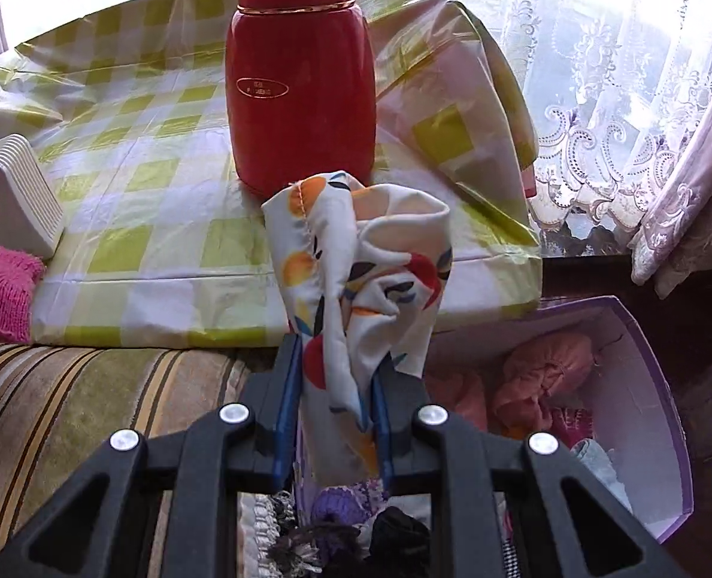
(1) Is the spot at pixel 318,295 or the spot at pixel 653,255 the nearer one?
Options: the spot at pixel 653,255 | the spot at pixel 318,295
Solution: the spot at pixel 318,295
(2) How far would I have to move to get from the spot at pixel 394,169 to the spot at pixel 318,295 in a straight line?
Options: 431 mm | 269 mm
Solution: 269 mm
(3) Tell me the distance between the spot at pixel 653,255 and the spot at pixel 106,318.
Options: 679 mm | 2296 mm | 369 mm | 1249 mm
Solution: 1249 mm
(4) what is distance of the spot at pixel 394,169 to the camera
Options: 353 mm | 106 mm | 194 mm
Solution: 353 mm
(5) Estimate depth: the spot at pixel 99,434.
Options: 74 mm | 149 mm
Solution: 149 mm
